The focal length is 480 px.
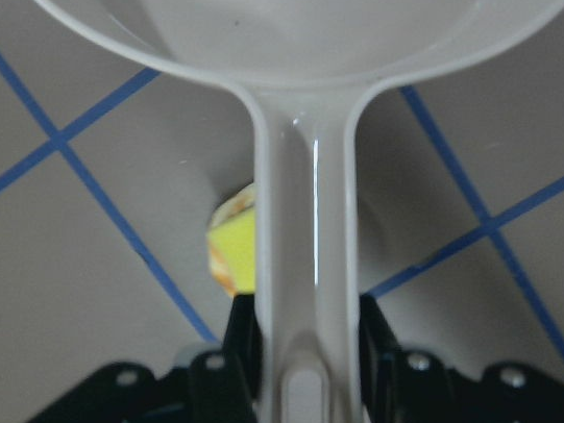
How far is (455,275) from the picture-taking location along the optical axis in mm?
378

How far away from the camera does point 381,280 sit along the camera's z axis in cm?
37.8

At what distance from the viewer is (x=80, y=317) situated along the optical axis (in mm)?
383

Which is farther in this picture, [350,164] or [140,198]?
[140,198]

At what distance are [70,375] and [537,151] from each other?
405 millimetres

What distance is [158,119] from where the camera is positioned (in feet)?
1.16

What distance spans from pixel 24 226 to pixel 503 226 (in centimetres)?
36.7

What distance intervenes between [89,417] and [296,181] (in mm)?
84

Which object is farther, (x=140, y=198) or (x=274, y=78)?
(x=140, y=198)

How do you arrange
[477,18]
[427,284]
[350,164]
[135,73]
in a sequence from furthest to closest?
[427,284]
[135,73]
[477,18]
[350,164]

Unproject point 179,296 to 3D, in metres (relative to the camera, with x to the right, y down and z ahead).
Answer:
(-0.081, 0.067, 0.380)

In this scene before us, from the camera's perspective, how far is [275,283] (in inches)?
5.51

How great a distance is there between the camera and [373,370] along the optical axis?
4.88 inches

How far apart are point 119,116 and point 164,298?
0.14 meters

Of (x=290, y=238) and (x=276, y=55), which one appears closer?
(x=290, y=238)

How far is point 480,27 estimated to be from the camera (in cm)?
16.4

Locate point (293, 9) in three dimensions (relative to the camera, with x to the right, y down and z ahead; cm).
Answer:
(0.5, -8.0, 19.1)

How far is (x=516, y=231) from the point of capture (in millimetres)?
372

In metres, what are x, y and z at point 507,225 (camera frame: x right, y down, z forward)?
(0.170, 0.011, 0.371)

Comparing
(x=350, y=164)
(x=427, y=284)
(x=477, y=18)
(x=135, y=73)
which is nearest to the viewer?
(x=350, y=164)

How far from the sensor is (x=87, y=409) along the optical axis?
0.303ft

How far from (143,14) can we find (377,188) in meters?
0.23

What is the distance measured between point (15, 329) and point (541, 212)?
0.42 m
